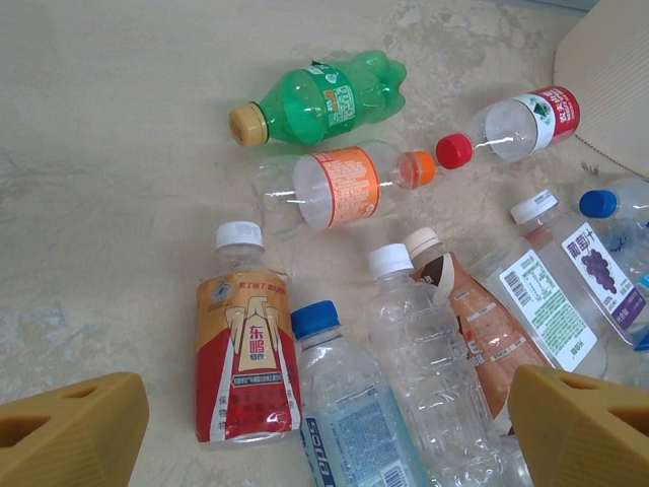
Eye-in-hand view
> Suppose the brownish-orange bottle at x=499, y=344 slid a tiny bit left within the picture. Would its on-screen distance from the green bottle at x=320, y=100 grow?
No.
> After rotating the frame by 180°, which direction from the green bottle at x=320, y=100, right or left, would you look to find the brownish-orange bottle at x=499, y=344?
Left.
